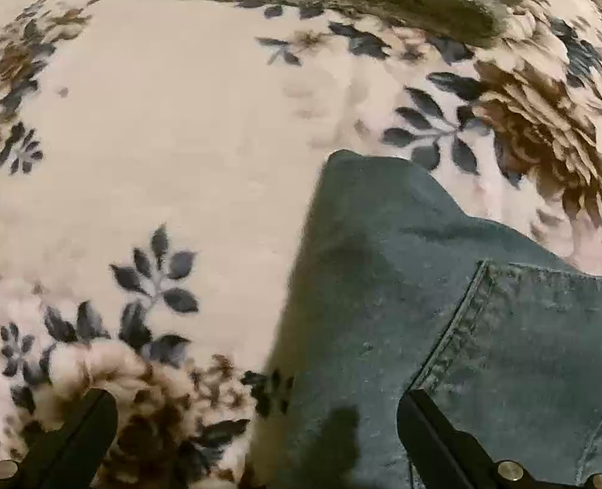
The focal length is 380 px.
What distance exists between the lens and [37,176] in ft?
0.613

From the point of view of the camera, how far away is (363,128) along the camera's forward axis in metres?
0.212

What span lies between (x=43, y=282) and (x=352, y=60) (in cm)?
24.2

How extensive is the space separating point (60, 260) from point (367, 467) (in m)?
0.190

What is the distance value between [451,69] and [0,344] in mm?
364

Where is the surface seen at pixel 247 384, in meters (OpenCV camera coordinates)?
(-0.026, 0.071, 0.177)

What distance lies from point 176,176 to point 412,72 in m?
0.175

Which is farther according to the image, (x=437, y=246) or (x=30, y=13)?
(x=30, y=13)

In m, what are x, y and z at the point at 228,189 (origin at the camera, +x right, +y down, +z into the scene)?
(-0.038, -0.030, 0.194)

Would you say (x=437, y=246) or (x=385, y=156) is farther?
(x=385, y=156)

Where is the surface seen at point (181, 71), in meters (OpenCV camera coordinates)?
(-0.075, -0.116, 0.217)

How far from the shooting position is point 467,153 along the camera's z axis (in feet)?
0.707

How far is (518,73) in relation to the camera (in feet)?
0.816

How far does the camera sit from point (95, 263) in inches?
7.10

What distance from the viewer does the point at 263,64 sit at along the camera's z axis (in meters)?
0.223

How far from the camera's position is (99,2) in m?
0.243

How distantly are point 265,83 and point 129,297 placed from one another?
0.152 meters

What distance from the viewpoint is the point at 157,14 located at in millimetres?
237

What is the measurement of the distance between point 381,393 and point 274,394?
0.065 m

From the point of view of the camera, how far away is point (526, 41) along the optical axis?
0.271m
